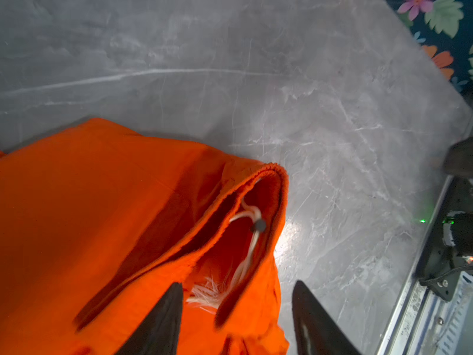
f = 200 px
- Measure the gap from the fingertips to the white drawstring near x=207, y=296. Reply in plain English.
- The white drawstring near x=207, y=296 sits 13.4 centimetres from the gripper's fingertips.
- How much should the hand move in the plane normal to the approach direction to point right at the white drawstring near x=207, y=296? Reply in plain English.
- In gripper coordinates, pointing the fingers straight at the white drawstring near x=207, y=296 calls for a shift of 3.1 centimetres left and 10.7 centimetres down.
